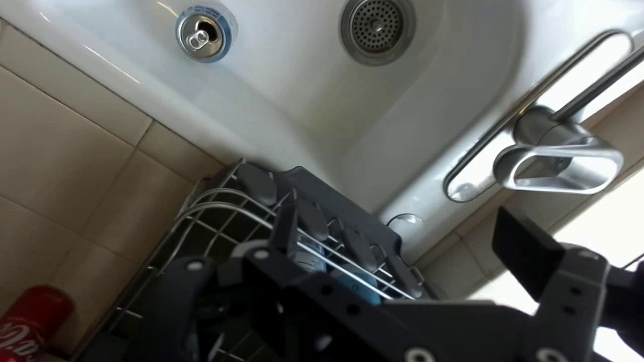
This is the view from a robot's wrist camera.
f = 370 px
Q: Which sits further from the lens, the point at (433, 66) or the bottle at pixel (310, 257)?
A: the point at (433, 66)
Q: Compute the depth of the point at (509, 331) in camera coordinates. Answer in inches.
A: 3.4 inches
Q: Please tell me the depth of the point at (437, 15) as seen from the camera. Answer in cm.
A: 56.3 centimetres
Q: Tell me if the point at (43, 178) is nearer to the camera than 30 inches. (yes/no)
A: yes
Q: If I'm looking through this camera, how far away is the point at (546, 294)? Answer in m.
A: 0.092 metres
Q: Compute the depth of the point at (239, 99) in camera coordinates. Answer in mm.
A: 535 millimetres
